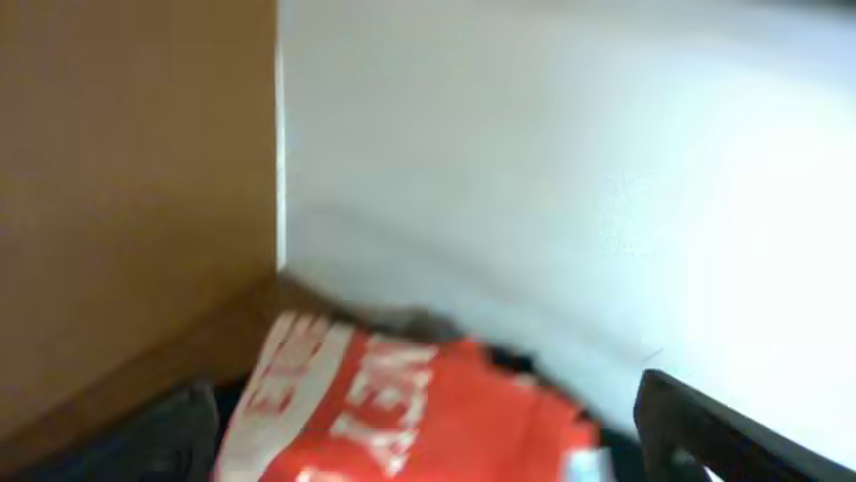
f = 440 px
[request] how far is the hand from the shirt at [400, 415] at the finger tips
Report lengths in inches.
[reply] about 7.9 in
